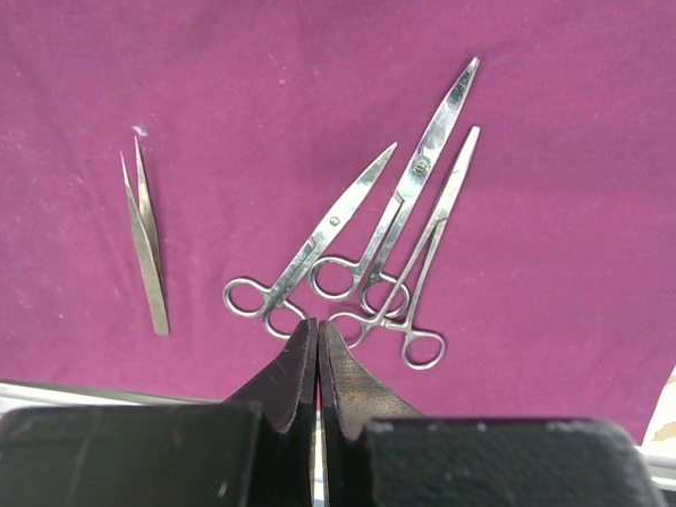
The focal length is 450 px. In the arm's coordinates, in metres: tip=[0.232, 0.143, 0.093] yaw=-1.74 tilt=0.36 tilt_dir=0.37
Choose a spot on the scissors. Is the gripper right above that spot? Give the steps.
Scissors: at (432, 234)
Going straight down, the gripper lands at: (343, 250)
Error right in the image ~ 0.037 m
Error up in the image ~ 0.011 m
Image right, in the arm's axes = (cos(yaw), sin(yaw)) = (cos(-1.74), sin(-1.74)) = (-0.168, -0.986)
Image up, in the arm's axes = (-sin(yaw), cos(yaw)) = (0.986, -0.168)
Move = error right * image right + error up * image up = 0.037 * (-0.168, -0.986) + 0.011 * (0.986, -0.168) = (0.005, -0.038) m
Goal = tip + move = (0.232, 0.143) + (0.005, -0.038) = (0.237, 0.105) m
Distance to move = sqrt(0.005**2 + (-0.038)**2) = 0.038 m
Lined up (within 0.02 m)? 0.038 >= 0.02, so no
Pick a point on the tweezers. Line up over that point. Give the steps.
Tweezers: at (145, 235)
Going straight down, the gripper lands at: (343, 250)
Error right in the image ~ -0.092 m
Error up in the image ~ -0.001 m
Image right, in the arm's axes = (cos(yaw), sin(yaw)) = (cos(-1.74), sin(-1.74)) = (-0.168, -0.986)
Image up, in the arm's axes = (-sin(yaw), cos(yaw)) = (0.986, -0.168)
Move = error right * image right + error up * image up = -0.092 * (-0.168, -0.986) + (-0.001) * (0.986, -0.168) = (0.014, 0.091) m
Goal = tip + move = (0.232, 0.143) + (0.014, 0.091) = (0.246, 0.234) m
Distance to move = sqrt(0.014**2 + 0.091**2) = 0.092 m
Lined up before the move (within 0.02 m)? 0.092 >= 0.02, so no
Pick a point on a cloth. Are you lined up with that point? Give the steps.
Cloth: at (263, 101)
Going straight down, the gripper lands at: (343, 250)
Error right in the image ~ -0.031 m
Error up in the image ~ 0.061 m
Image right, in the arm's axes = (cos(yaw), sin(yaw)) = (cos(-1.74), sin(-1.74)) = (-0.168, -0.986)
Image up, in the arm's axes = (-sin(yaw), cos(yaw)) = (0.986, -0.168)
Move = error right * image right + error up * image up = -0.031 * (-0.168, -0.986) + 0.061 * (0.986, -0.168) = (0.065, 0.020) m
Goal = tip + move = (0.232, 0.143) + (0.065, 0.020) = (0.297, 0.163) m
Distance to move = sqrt(0.065**2 + 0.020**2) = 0.068 m
Lined up (within 0.02 m)? 0.068 >= 0.02, so no
